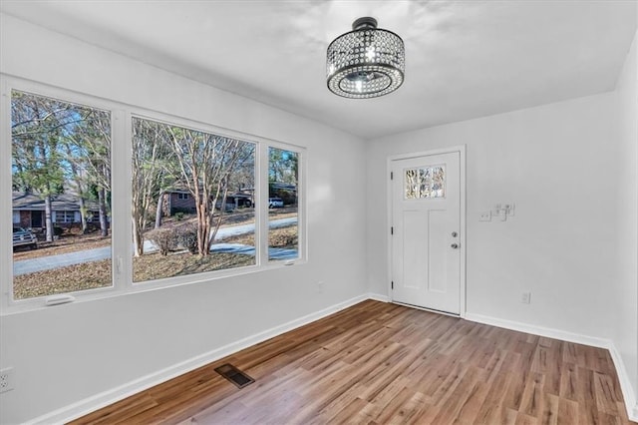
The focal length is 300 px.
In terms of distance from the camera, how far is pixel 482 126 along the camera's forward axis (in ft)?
11.4

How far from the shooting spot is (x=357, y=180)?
4.34m

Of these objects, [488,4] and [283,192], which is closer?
[488,4]

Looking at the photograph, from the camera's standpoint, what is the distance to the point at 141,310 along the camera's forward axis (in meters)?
2.18

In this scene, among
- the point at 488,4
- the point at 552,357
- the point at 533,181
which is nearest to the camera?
the point at 488,4

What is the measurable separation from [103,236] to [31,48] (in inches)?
46.7

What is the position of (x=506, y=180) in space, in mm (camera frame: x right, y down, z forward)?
(2047, -353, 3305)

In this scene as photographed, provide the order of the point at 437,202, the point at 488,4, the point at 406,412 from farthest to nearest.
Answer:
the point at 437,202, the point at 406,412, the point at 488,4

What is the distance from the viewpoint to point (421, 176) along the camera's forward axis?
13.1ft

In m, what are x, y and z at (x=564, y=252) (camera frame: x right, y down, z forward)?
(2.41, 0.40, 2.97)

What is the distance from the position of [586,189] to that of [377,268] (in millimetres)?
2509

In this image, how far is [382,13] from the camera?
5.52 feet

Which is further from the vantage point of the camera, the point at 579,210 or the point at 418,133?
the point at 418,133

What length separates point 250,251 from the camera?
3029 millimetres

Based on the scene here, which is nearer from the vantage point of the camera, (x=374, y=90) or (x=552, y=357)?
(x=374, y=90)

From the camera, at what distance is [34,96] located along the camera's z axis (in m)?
1.84

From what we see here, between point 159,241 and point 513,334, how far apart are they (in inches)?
137

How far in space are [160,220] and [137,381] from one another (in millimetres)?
1156

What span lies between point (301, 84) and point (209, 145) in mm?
969

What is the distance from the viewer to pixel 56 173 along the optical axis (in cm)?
190

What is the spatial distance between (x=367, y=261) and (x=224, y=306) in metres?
2.38

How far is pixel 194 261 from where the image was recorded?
8.54 feet

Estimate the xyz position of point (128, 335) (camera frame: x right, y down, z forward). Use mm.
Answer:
(-1330, 858, 2113)
